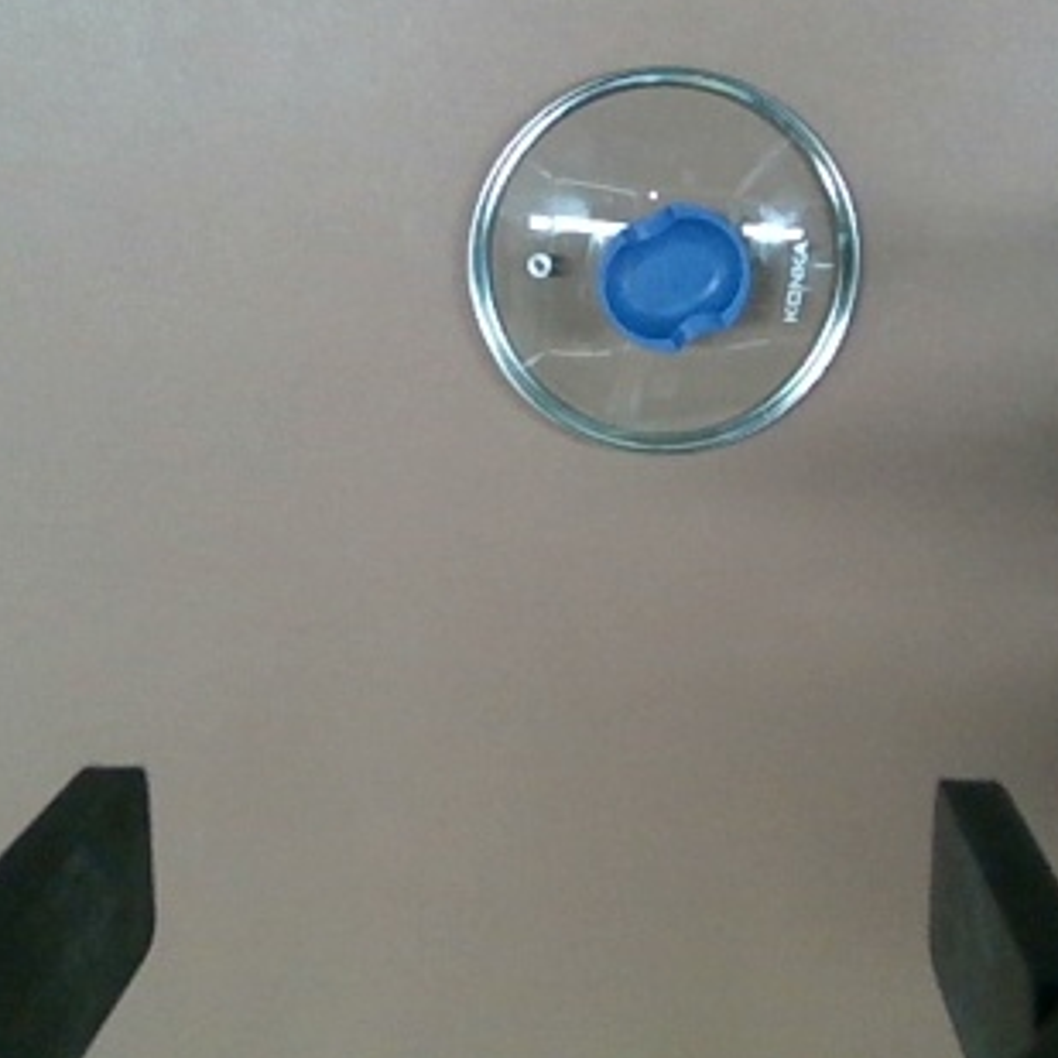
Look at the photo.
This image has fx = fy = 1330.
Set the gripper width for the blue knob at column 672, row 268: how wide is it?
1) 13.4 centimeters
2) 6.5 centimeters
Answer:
2) 6.5 centimeters
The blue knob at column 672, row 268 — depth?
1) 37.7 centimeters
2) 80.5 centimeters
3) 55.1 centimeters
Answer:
3) 55.1 centimeters
